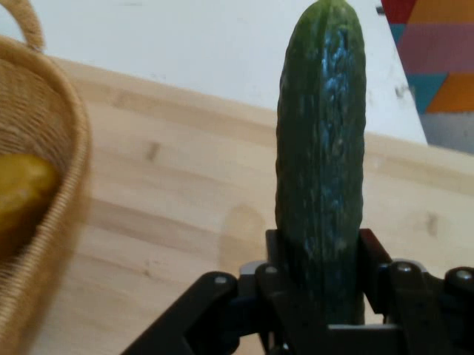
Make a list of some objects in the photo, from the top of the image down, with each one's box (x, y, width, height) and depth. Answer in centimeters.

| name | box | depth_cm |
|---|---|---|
| wicker basket | [0, 0, 90, 354] | 40.4 |
| yellow vegetable | [0, 154, 60, 108] | 32.6 |

